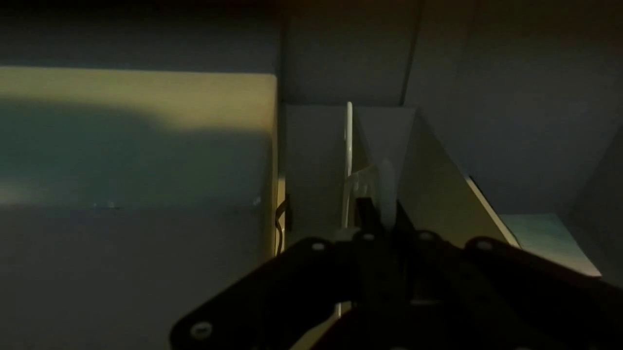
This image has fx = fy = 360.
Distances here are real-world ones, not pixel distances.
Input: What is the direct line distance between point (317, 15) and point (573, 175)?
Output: about 1003 millimetres
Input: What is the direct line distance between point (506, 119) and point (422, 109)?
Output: about 269 millimetres
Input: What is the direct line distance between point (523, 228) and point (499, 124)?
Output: about 571 millimetres
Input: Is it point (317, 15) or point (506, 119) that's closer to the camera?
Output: point (317, 15)
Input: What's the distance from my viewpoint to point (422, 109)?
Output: about 1019 millimetres
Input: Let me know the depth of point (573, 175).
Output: about 1199 millimetres
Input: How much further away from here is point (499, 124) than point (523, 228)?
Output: about 473 millimetres
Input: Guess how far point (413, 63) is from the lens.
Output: about 942 millimetres
